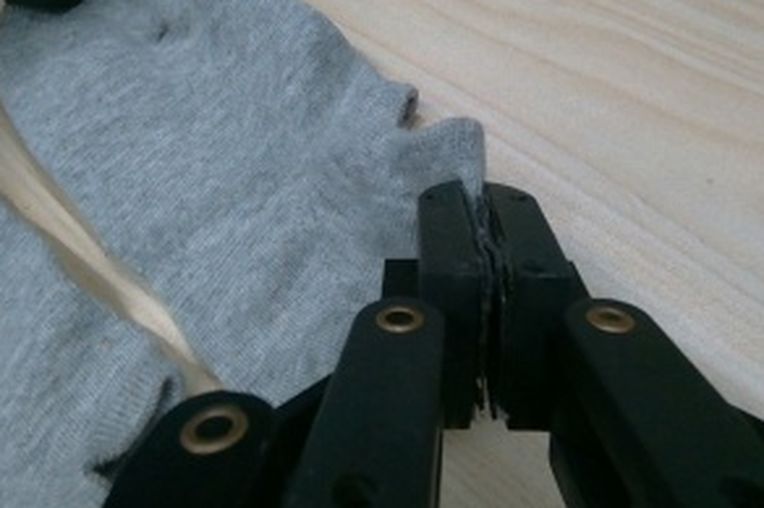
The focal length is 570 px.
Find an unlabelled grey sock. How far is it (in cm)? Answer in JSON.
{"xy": [210, 121], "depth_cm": 15.5}
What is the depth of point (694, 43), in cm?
14.9
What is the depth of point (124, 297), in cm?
13.2
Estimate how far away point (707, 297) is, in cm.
11.9
